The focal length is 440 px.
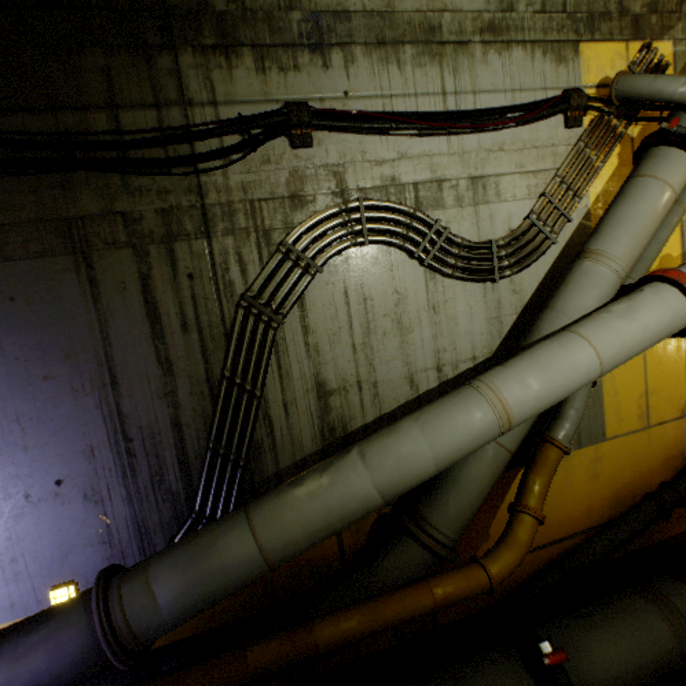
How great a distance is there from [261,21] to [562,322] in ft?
12.6

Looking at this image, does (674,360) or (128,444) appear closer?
(128,444)

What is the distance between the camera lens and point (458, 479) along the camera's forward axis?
4.06 m

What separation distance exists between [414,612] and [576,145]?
482cm

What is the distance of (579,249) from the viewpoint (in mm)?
4534

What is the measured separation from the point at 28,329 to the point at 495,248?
4313 millimetres

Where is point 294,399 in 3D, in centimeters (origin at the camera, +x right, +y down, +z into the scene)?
(-46, 53, 422)

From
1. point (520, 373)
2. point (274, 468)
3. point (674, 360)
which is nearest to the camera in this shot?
point (520, 373)

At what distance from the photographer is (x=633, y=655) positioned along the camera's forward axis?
4162mm

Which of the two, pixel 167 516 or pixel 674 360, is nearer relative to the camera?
pixel 167 516

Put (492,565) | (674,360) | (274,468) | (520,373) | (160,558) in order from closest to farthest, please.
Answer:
1. (160,558)
2. (520,373)
3. (492,565)
4. (274,468)
5. (674,360)

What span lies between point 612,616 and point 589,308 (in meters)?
2.99

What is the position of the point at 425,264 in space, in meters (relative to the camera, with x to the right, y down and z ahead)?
(0.81, -0.78, 4.31)

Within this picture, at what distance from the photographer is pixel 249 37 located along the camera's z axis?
369cm

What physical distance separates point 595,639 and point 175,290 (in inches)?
196

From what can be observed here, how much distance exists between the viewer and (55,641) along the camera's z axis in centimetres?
279

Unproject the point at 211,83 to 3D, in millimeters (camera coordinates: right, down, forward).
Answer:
(-1129, -2221, 3653)

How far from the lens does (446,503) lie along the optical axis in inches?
159

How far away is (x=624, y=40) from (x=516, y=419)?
449cm

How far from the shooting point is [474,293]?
4619mm

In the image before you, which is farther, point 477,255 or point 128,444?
point 477,255

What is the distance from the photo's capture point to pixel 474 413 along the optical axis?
341cm

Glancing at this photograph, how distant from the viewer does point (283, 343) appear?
162 inches
